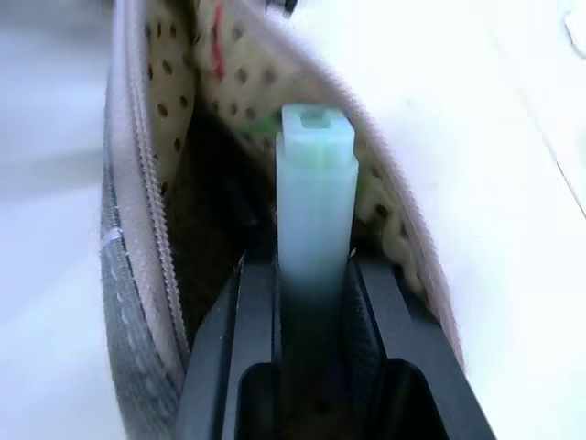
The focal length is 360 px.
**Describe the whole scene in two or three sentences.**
A pale green, pen-like object stands upright between the dark gripper fingers at the bottom of the view. Behind it is an open zippered fabric pouch with a grey outside and a beige, spotted lining. The pouch rests on a bright white surface, and its inside is mostly in shadow.

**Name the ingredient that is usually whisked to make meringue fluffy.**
Egg whites

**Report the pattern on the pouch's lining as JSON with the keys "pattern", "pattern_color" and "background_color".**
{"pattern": "spots", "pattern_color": "dark brown", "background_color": "beige"}

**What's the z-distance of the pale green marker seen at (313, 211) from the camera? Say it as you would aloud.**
seventy millimetres

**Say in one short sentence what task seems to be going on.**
The gripper seems to be putting a pale green pen-like object into an open pouch or taking it out.

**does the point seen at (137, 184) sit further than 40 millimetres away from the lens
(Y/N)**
Y

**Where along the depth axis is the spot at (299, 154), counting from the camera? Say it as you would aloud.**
sixty-six millimetres

